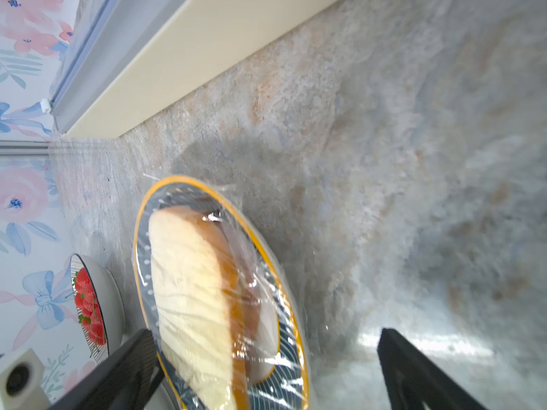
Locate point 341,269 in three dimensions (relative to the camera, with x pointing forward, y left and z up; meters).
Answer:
(0.136, -0.039, -0.035)

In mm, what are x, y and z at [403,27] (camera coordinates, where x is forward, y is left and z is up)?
(102, -56, 71)

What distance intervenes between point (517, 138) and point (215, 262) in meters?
0.149

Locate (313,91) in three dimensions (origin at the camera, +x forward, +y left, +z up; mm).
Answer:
(131, -22, 59)

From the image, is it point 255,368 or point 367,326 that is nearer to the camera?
point 367,326

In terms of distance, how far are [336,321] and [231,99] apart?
6.18 inches

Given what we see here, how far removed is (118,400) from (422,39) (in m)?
0.167

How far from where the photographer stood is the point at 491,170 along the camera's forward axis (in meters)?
0.092

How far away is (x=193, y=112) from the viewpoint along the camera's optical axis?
0.204 metres

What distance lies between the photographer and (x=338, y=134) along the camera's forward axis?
0.414 feet

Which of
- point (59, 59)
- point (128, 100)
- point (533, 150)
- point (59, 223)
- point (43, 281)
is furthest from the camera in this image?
point (59, 223)

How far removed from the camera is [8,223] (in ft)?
1.997

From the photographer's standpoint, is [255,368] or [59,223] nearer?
[255,368]

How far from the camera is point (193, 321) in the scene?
17.0 cm

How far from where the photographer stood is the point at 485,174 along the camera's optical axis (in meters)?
0.093

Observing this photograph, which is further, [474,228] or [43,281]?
[43,281]

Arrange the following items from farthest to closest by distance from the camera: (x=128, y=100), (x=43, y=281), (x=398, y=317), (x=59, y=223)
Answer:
(x=59, y=223) → (x=43, y=281) → (x=128, y=100) → (x=398, y=317)

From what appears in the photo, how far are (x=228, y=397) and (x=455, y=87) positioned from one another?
0.670 ft

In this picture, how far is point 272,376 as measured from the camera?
0.486 feet

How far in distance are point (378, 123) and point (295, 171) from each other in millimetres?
52

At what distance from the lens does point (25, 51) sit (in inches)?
16.22

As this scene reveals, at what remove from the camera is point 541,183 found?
0.084 metres

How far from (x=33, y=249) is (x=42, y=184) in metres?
0.173
